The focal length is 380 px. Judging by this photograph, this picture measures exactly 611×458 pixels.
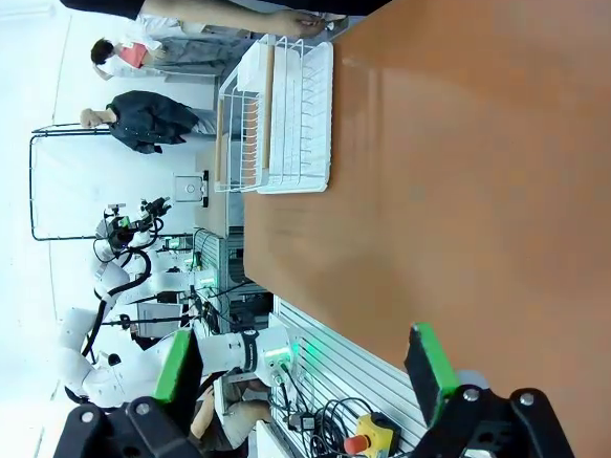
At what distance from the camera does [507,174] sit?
0.391 meters

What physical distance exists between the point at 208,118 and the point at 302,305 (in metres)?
2.580

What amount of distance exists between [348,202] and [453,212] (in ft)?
0.871

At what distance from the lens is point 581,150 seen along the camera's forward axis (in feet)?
0.993

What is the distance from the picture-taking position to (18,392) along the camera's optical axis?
300.9cm

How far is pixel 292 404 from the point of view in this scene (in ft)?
3.708

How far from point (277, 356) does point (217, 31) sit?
3.323 meters

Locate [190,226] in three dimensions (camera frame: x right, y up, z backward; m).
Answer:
(-1.107, 0.024, -3.537)

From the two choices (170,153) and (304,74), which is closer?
(304,74)

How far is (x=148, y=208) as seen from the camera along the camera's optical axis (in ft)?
7.273

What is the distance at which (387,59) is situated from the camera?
59.4 cm

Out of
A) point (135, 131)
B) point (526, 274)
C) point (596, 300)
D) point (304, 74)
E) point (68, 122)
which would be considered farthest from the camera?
point (68, 122)

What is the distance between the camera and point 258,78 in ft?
2.662

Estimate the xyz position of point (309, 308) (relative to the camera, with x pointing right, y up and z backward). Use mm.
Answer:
(9, -181, -852)

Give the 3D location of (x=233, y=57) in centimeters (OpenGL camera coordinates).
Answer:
(-79.1, 188.6, -382.6)

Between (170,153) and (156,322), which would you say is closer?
(156,322)

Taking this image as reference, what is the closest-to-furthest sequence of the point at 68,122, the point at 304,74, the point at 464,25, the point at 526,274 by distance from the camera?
the point at 526,274, the point at 464,25, the point at 304,74, the point at 68,122

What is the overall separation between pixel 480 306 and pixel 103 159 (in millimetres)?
3648

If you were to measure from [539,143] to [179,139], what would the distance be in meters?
3.069

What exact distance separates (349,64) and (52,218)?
138.24 inches

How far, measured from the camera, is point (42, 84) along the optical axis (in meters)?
3.000

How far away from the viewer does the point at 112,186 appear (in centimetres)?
332.4

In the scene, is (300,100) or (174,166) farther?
(174,166)
